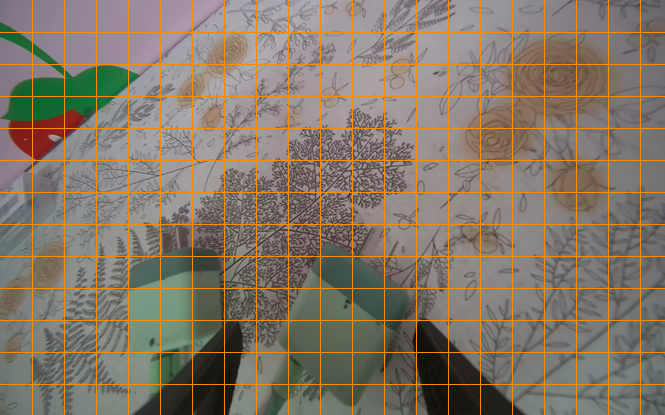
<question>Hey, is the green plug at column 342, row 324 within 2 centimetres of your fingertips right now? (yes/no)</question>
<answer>Yes.</answer>
